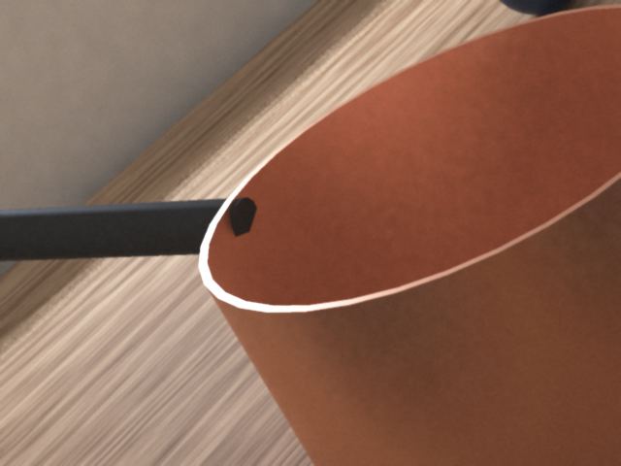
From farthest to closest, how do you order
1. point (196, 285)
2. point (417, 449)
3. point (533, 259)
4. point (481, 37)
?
point (196, 285) → point (481, 37) → point (417, 449) → point (533, 259)

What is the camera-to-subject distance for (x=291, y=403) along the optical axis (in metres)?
0.62

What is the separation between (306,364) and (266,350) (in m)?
0.02

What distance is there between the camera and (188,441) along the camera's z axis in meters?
0.79

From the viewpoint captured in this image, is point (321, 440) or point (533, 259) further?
point (321, 440)

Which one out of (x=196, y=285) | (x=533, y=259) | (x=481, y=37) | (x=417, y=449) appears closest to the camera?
(x=533, y=259)

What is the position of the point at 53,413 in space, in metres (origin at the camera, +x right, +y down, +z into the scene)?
(-0.129, 0.090, 0.884)

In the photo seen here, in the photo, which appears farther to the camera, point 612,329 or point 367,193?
point 367,193

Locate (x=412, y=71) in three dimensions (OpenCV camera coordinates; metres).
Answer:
(0.042, -0.066, 0.725)

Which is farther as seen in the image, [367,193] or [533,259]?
[367,193]

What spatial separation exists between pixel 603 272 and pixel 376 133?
0.20 metres

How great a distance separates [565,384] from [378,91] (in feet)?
0.66

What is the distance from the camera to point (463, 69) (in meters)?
0.72

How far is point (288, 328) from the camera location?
0.58 meters

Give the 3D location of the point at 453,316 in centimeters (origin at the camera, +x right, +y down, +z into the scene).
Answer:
(4.5, 2.6, 55.3)

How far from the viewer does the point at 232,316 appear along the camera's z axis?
61.2 cm

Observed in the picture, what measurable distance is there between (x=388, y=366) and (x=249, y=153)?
52.4cm

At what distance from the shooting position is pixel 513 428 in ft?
1.87

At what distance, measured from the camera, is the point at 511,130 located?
2.406 ft

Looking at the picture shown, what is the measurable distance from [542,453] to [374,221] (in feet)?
0.61

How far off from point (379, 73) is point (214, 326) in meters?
0.28

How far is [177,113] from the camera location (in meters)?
1.23

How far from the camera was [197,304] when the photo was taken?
0.92 m
